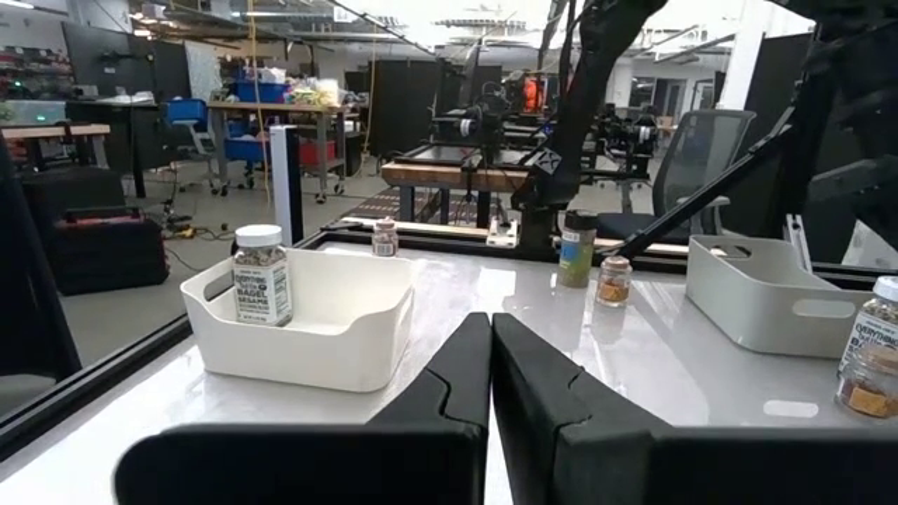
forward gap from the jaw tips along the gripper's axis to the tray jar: 10 in.
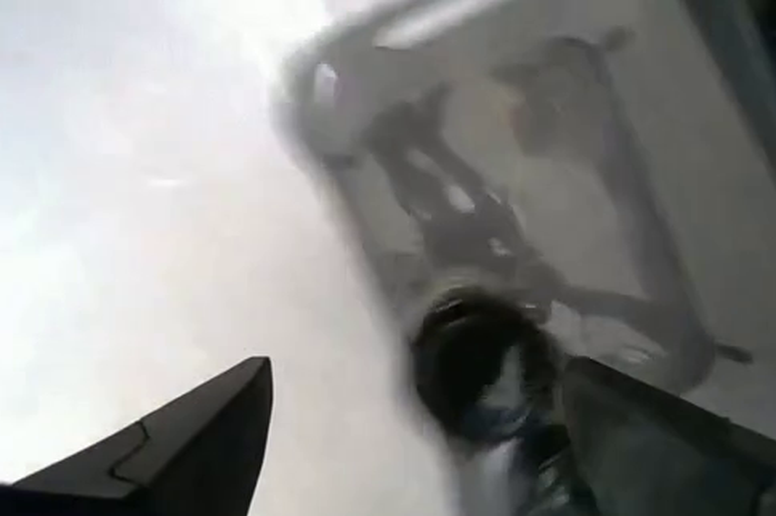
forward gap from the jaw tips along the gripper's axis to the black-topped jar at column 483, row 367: 5 in.
